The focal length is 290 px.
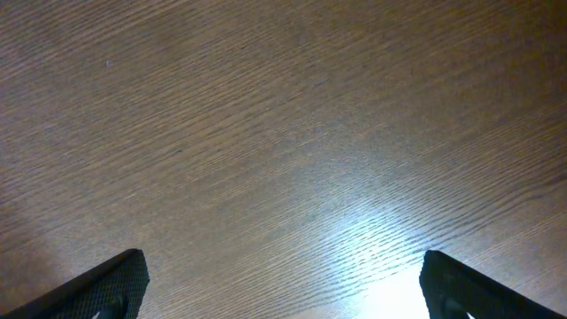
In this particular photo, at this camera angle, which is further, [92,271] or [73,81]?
[73,81]

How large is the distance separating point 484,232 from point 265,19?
10.74 inches

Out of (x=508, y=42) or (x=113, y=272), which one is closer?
(x=113, y=272)

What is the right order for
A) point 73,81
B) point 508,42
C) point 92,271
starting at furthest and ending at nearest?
1. point 508,42
2. point 73,81
3. point 92,271

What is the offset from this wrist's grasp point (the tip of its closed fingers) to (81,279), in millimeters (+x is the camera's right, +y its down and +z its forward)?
(-49, -5, -25)

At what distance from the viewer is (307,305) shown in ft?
0.842

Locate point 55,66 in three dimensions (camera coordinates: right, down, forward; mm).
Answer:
(-153, -63, 193)

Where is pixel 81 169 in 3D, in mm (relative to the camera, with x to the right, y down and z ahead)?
(-146, 8, 208)

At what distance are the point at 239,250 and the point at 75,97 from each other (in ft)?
0.543

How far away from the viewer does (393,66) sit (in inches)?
8.92

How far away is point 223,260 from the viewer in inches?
9.33

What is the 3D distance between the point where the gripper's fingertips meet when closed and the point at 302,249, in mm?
158

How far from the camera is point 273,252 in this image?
24.2 cm

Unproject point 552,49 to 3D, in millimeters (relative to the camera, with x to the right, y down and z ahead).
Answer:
(232, -93, 244)

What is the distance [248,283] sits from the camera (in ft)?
0.801

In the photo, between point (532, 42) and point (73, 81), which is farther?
point (532, 42)

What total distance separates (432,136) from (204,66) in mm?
194

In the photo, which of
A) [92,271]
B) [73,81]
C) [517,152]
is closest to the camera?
[92,271]

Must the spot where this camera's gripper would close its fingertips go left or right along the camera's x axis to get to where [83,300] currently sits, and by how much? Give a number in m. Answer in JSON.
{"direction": "left", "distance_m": 0.046}

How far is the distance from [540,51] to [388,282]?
0.240 meters

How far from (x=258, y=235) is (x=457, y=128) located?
0.192m

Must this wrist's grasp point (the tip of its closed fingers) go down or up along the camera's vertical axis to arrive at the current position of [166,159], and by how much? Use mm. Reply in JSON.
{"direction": "up", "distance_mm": 34}

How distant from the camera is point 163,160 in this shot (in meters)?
0.215

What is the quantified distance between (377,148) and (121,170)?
0.201m

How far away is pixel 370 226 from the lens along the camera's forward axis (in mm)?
251

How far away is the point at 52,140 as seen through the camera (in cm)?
20.1

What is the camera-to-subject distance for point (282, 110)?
0.221 meters
